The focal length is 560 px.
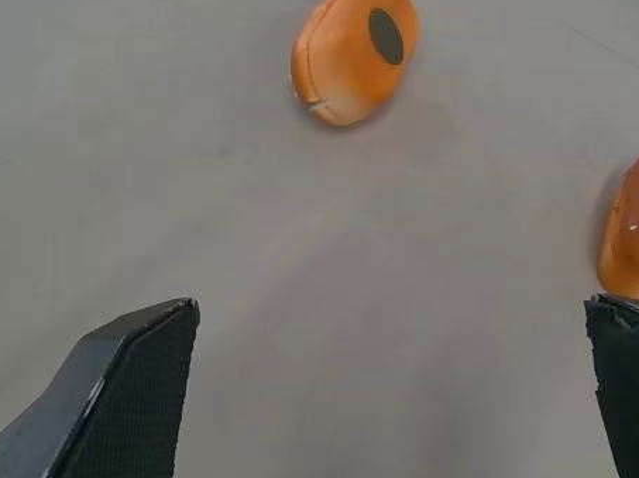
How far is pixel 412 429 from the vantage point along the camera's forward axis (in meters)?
0.166

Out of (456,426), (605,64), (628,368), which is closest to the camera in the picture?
(628,368)

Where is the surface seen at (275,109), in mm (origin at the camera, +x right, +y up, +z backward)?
(-20, 60, -260)

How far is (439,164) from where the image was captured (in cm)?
25.5

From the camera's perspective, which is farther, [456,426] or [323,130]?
[323,130]

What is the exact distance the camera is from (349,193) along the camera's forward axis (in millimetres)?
237

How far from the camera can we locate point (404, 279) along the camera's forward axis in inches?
8.39

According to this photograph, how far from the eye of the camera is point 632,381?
0.080 m

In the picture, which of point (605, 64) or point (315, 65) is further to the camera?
point (605, 64)

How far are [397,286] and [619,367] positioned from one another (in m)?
0.128

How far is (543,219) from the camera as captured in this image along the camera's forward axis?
243 millimetres

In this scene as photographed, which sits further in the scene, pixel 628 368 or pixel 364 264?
pixel 364 264

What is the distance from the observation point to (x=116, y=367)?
7.0 centimetres

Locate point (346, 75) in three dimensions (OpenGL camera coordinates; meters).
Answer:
(0.012, 0.072, -0.245)

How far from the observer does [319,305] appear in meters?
0.201

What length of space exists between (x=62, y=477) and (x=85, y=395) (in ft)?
0.034

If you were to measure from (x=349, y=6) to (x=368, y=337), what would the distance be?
147 millimetres

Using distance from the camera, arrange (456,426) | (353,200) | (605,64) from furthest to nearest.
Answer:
1. (605,64)
2. (353,200)
3. (456,426)

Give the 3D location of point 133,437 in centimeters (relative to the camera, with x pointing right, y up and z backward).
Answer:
(-2.4, -2.6, -7.1)

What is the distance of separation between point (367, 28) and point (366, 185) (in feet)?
0.233

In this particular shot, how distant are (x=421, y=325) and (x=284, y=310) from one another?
49mm

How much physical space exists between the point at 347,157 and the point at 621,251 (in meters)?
0.123

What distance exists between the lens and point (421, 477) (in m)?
0.154
